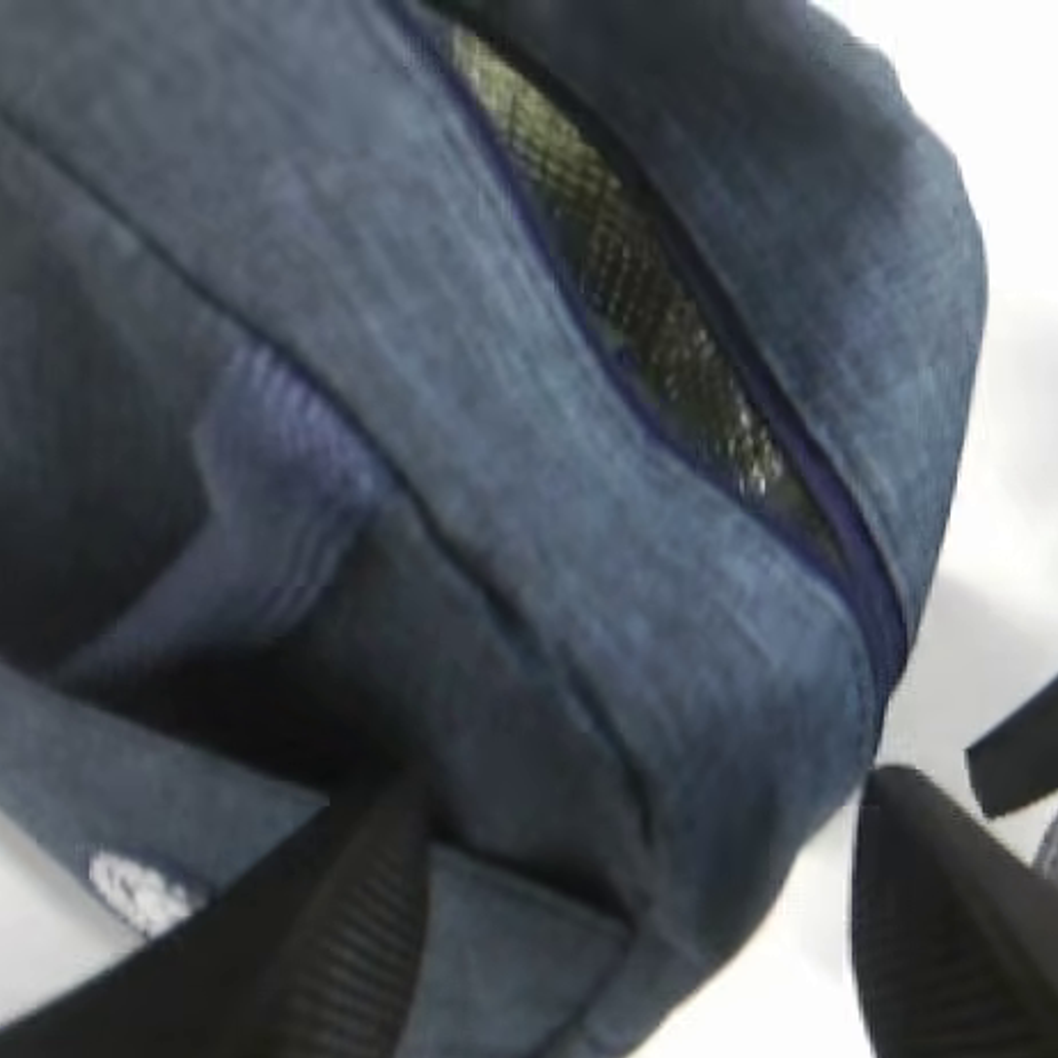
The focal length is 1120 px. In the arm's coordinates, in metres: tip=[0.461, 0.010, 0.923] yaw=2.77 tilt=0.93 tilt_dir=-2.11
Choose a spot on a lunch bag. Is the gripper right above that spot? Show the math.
Lunch bag: pixel (420, 459)
Where the gripper would land: (640, 854)
Offset right in the image ≈ -0.028 m
Offset up in the image ≈ 0.028 m
Image right, in the arm's axes = (cos(yaw), sin(yaw)) = (cos(2.77), sin(2.77)) = (-0.932, 0.363)
Image up, in the arm's axes = (-sin(yaw), cos(yaw)) = (-0.363, -0.932)
Move = offset right × image right + offset up × image up = -0.028 × (-0.932, 0.363) + 0.028 × (-0.363, -0.932) = (0.016, -0.036) m
Goal = tip + move = (0.461, 0.010) + (0.016, -0.036) = (0.477, -0.026) m
Distance to move = √(0.016² + (-0.036)²) = 0.039 m
Lined up (within 0.02 m)? 0.039 ≥ 0.02, so no
